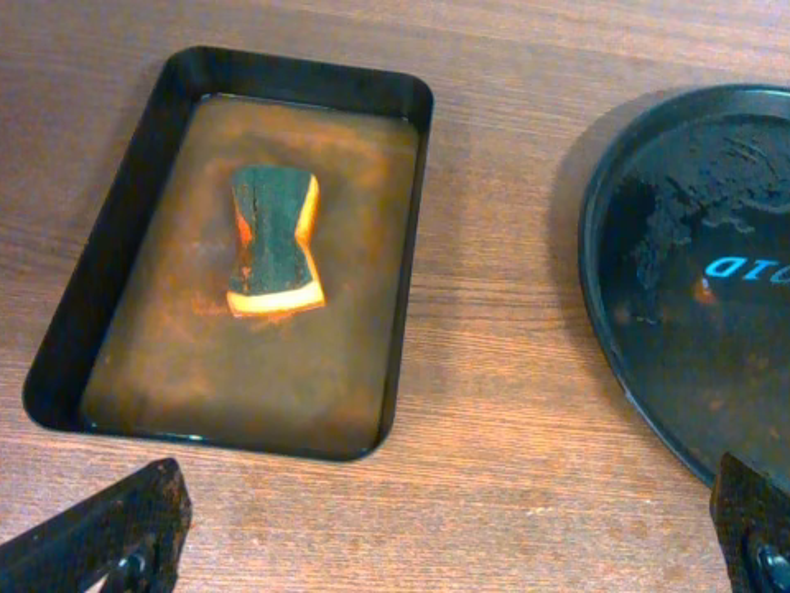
(1) I'd like the distance from the camera to the sponge.
Solution: about 31.2 cm
(2) left/right distance from the fingertips to the sponge
Solution: 10.3 cm left
